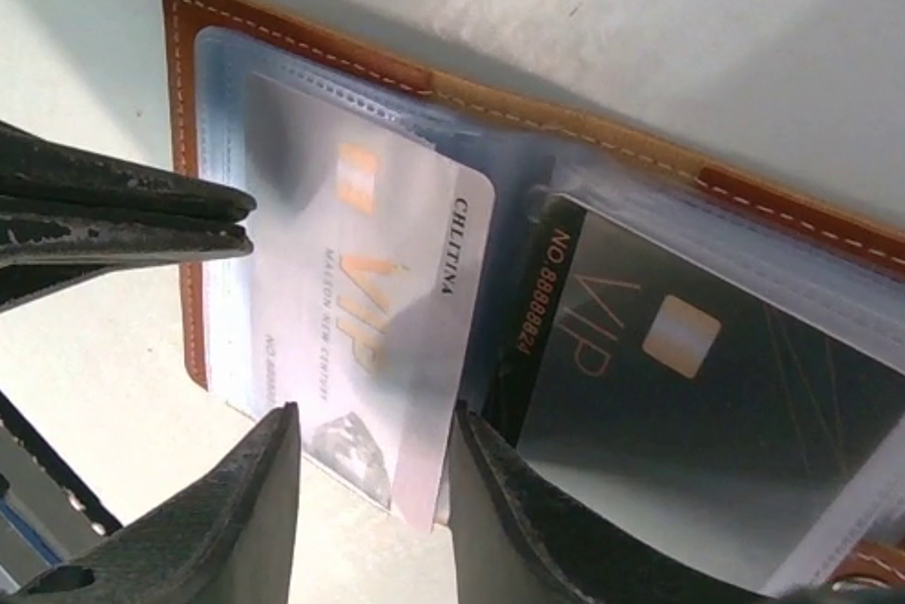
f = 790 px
Operator: Looking at this picture, how long is the black VIP card located at (672, 389)?
(a) 104 millimeters
(b) 53 millimeters
Robot: b
Operator: Using depth, how far is the silver VIP card located at (371, 219) from the black VIP card located at (672, 389)?
(a) 32 millimeters
(b) 57 millimeters
(c) 182 millimeters
(d) 102 millimeters
Robot: b
Operator: How far does the camera sit from the black VIP card located at (672, 389)?
(a) 118 millimeters
(b) 82 millimeters
(c) 171 millimeters
Robot: a
